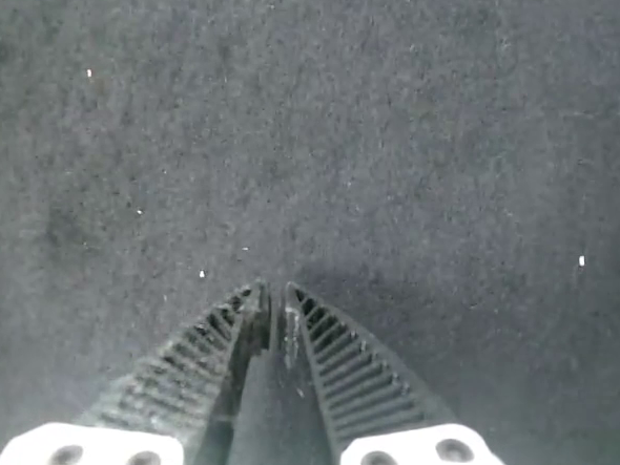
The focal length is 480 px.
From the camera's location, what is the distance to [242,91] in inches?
5.49

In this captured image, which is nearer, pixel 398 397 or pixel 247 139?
pixel 398 397

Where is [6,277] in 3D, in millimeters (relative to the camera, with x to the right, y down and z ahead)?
(-88, 13, 138)

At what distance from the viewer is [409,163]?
0.14 meters

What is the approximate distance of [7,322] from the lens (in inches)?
5.42

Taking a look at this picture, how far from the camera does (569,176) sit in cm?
13.8

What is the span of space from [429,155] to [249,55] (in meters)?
0.06

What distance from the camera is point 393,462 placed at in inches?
2.93

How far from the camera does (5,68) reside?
0.14m

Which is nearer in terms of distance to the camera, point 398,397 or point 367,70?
point 398,397

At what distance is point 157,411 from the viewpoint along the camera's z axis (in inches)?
3.30

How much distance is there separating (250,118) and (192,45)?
0.03 meters

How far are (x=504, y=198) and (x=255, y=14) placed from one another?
0.297 feet

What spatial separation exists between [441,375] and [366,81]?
0.286 ft

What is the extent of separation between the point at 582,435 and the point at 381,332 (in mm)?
62

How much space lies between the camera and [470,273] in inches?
5.42

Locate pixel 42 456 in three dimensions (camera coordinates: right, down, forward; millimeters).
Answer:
(-40, 34, 72)

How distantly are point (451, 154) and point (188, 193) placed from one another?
3.04 inches

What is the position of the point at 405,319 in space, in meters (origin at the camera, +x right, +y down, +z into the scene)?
(0.027, 0.025, 0.137)

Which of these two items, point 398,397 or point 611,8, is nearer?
point 398,397

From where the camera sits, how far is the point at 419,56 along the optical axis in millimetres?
139
